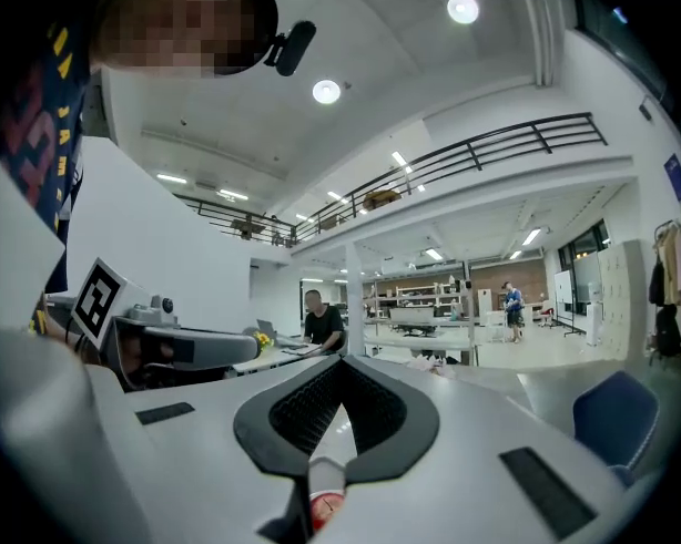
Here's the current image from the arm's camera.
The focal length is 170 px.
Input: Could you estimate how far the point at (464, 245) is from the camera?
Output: 3.97 m.
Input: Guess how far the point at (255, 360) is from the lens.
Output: 1.02 m.
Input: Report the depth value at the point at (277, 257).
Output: 4.89 m.
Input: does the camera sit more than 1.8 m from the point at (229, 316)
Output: Yes.
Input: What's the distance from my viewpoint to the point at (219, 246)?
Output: 2.48 m.
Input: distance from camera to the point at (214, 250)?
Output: 2.41 m.
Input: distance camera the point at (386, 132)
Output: 3.22 m.
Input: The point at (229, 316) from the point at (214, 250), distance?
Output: 1.12 m.
